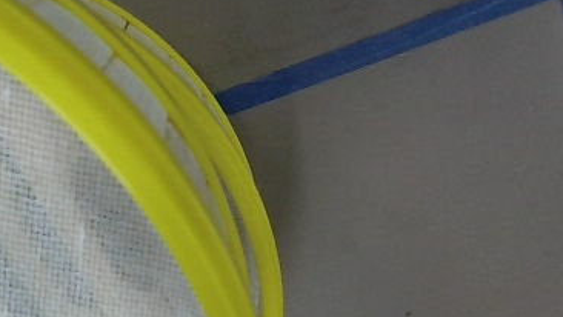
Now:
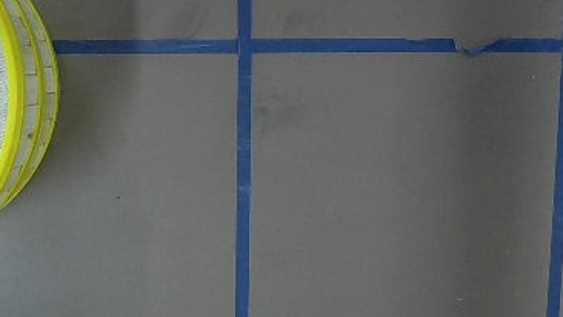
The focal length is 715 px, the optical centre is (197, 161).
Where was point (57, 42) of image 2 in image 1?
[224, 95]
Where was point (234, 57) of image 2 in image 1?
[556, 5]
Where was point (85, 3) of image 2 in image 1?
[254, 6]
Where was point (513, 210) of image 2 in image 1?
out of view
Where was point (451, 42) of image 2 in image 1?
out of view
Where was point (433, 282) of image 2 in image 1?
out of view
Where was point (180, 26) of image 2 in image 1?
out of view
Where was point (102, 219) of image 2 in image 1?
out of view
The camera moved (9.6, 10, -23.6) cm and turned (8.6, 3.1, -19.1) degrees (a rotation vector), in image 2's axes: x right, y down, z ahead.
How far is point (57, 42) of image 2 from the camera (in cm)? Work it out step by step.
Same point in image 1: (224, 95)
Lens distortion: small
Without the rotation = (224, 95) rotated by (-8.6, -3.1, 19.1) degrees = (188, 207)
Shift in y = 207 - 42 = 165 px
Pixels from centre = 207 - 161 = 46 px
Depth = (focal length * move down - pixels from centre * move ahead) / shift = (715 * 10 - 46 * (-23.6)) / 165 = (7150 - (-1085.6)) / 165 = 8235.6 / 165 = 49.9 cm
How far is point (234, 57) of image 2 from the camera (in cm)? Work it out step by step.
Same point in image 1: (556, 5)
Lens distortion: small
Without the rotation = (556, 5) rotated by (-8.6, -3.1, 19.1) degrees = (519, 230)
Shift in x = 519 - 234 = 285 px
Pixels from centre = 519 - 197 = 322 px
Depth = (focal length * move right - pixels from centre * move ahead) / shift = (715 * 9.6 - 322 * (-23.6)) / 285 = (6864 - (-7599.2)) / 285 = 14463.2 / 285 = 50.7 cm
